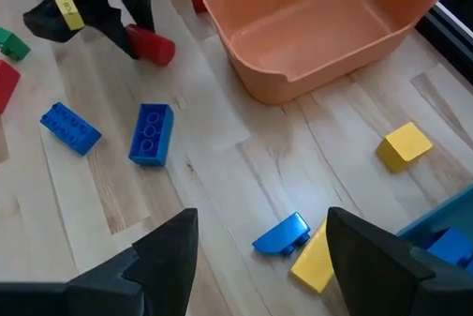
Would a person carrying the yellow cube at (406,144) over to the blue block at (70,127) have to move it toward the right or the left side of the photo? left
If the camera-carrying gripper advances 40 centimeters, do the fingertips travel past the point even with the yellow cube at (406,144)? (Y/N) Y
